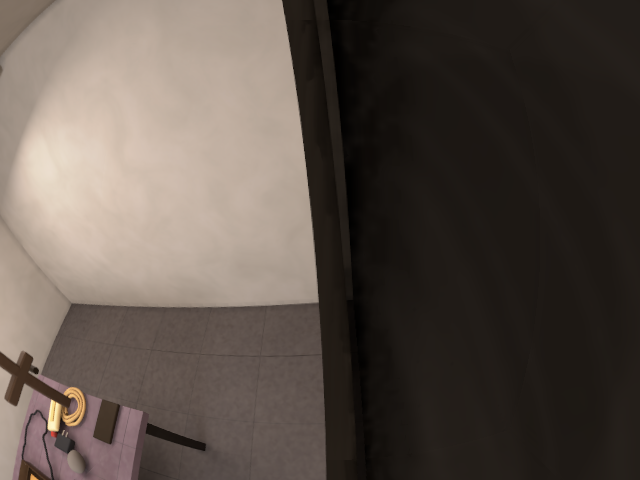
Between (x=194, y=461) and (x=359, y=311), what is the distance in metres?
1.524

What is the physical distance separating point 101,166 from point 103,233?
0.615 metres

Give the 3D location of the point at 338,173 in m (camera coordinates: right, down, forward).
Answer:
(0.094, -0.339, 1.400)

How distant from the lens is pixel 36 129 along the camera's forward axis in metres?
1.036

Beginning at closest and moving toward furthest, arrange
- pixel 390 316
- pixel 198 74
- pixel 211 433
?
pixel 390 316 → pixel 198 74 → pixel 211 433

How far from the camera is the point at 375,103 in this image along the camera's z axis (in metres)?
0.255

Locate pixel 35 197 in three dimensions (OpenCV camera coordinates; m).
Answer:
(-2.255, -0.337, 1.384)

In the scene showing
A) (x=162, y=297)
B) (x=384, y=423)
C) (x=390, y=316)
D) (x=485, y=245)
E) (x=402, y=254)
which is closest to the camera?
(x=485, y=245)

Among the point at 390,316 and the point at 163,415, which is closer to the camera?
the point at 390,316

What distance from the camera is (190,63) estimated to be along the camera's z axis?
0.980 metres

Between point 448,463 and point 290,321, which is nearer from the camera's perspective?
point 448,463

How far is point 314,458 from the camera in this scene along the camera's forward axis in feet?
4.324

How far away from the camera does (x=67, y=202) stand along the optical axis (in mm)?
1446

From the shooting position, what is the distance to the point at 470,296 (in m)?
0.096

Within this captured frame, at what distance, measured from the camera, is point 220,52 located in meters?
0.963

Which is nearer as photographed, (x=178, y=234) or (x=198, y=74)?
(x=198, y=74)

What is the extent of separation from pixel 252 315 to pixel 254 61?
5.909 feet

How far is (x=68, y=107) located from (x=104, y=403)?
160.3 centimetres

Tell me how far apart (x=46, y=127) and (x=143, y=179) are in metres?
0.835

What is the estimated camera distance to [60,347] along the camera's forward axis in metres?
1.951

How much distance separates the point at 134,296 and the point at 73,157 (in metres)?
1.445

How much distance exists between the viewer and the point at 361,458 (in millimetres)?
1288

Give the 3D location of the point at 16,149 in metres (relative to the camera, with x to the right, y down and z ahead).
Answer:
(-2.200, -0.656, 1.086)
